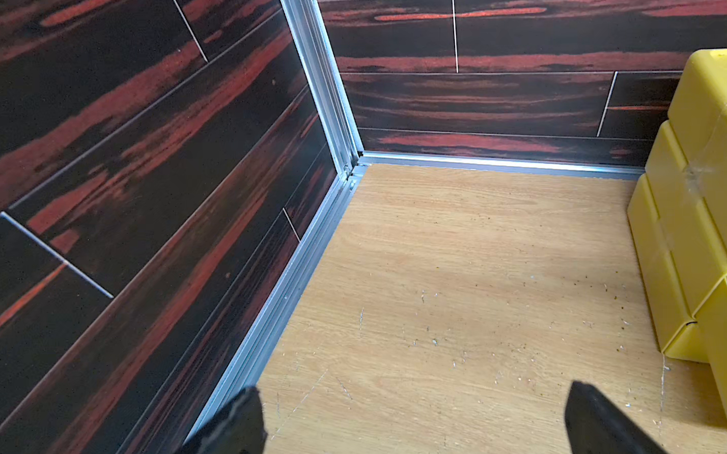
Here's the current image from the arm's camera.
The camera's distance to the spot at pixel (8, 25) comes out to 26.7 cm.
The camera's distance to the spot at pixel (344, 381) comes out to 41.0 cm.
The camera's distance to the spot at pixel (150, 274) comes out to 38.7 cm.
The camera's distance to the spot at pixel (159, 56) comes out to 35.8 cm.
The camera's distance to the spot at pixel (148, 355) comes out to 40.1 cm.
